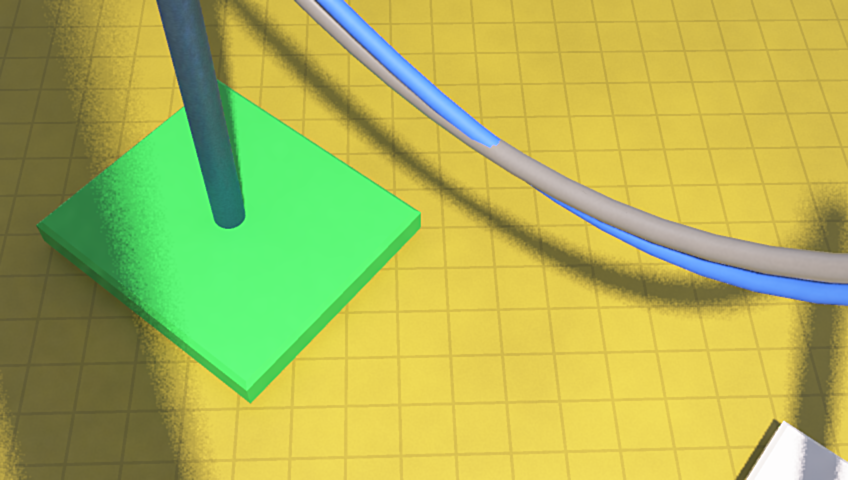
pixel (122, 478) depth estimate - 351 millimeters.
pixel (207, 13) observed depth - 480 millimeters.
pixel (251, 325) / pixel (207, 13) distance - 183 millimeters.
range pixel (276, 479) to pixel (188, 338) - 60 millimeters.
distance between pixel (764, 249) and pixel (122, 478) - 240 millimeters.
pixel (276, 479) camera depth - 352 millimeters.
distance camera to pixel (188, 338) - 366 millimeters.
